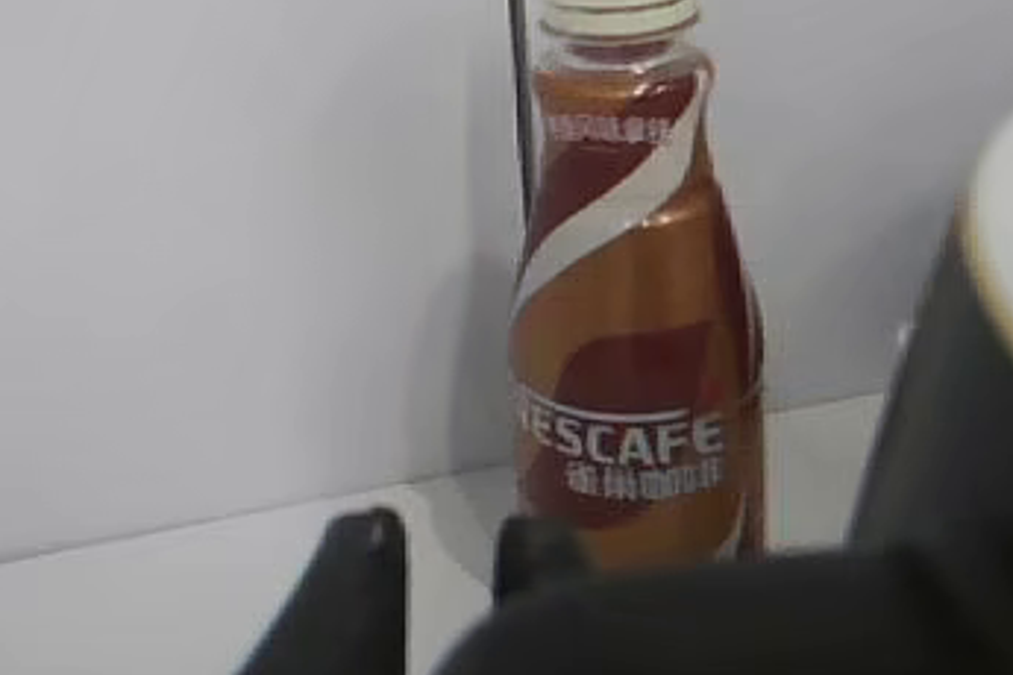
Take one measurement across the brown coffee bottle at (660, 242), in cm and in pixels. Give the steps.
Real span ≈ 4.4 cm
Opposite edges: (527, 242), (735, 242)
Span in the image = 735 - 527 = 208 px
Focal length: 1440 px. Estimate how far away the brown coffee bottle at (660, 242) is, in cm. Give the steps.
Depth = focal length * real span / span in the image = 1440 * 4.4 / 208 = 30.5 cm
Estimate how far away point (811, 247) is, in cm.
40.8
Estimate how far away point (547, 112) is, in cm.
30.0
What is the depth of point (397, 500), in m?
0.396
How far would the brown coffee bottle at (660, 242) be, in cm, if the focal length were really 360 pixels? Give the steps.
Depth = focal length * real span / span in the image = 360 * 4.4 / 208 = 7.6 cm
